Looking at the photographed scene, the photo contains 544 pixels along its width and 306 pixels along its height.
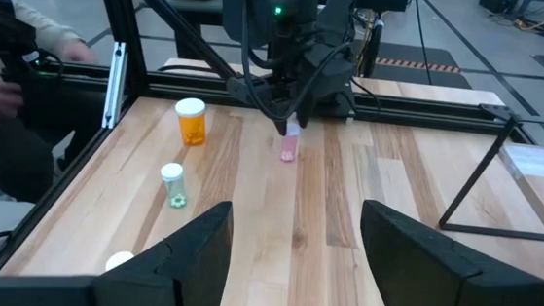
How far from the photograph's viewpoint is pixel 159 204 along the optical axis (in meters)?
0.427

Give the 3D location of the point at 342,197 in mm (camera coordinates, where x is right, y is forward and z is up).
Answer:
(102, 459, -65)

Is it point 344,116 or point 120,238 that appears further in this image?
point 344,116

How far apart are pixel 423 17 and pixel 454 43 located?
0.783m

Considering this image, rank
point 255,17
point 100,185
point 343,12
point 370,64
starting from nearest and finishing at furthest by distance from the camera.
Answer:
point 255,17
point 100,185
point 343,12
point 370,64

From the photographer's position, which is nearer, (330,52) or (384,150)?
(330,52)

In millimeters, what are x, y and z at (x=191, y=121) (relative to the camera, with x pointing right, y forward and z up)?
(-127, 494, 50)

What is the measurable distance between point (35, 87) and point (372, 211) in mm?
760

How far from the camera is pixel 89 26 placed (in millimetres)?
3070

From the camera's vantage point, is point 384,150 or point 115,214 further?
point 384,150

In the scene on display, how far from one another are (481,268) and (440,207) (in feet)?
1.475

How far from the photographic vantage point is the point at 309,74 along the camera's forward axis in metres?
0.386

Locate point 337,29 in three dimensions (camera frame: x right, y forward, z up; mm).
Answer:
(103, 498, 194)

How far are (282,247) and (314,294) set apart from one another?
6.9cm

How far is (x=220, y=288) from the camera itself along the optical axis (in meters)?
0.089

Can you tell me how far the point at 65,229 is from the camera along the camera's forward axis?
0.386 m

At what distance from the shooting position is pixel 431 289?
0.218 ft

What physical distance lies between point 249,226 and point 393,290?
33.7 centimetres

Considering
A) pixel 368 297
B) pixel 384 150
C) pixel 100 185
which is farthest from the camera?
pixel 384 150

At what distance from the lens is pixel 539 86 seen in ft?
8.712

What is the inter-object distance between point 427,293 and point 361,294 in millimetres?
315

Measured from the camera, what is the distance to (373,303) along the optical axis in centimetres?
34.2

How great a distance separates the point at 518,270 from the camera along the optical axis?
61 millimetres
